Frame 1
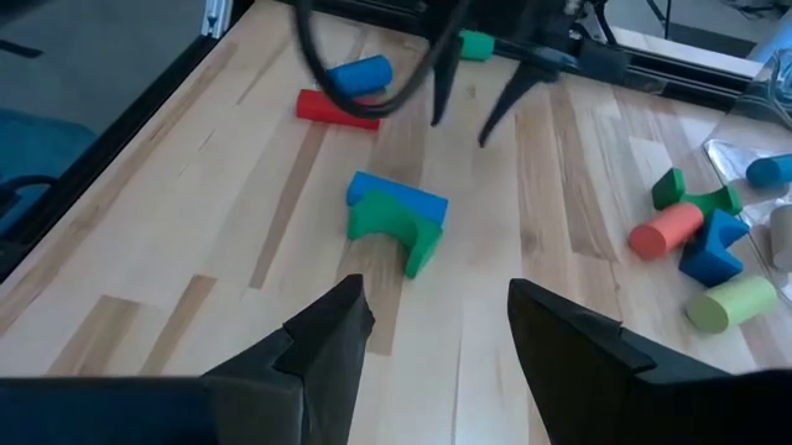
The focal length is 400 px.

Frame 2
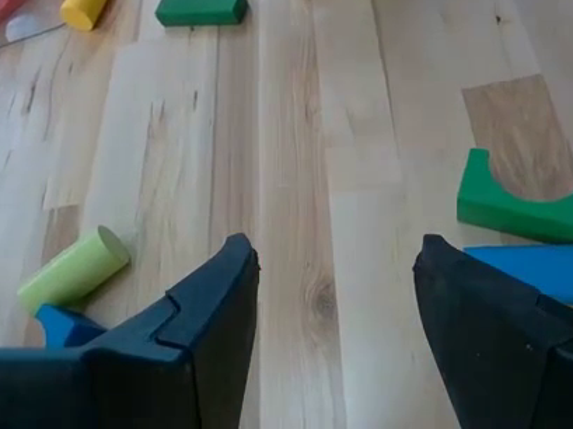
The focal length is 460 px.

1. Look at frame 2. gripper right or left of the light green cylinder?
Right
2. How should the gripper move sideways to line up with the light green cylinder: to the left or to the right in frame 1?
Right
